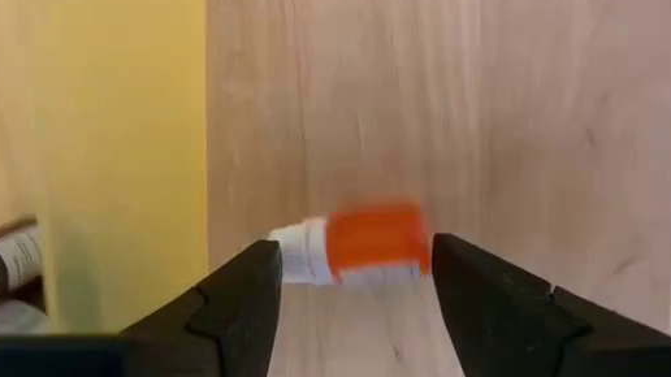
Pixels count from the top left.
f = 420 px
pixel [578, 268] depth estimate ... 4 inches.
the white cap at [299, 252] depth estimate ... 4 inches.
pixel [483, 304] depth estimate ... 3 inches.
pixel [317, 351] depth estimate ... 5 inches.
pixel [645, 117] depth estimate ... 4 inches.
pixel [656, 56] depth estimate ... 4 inches.
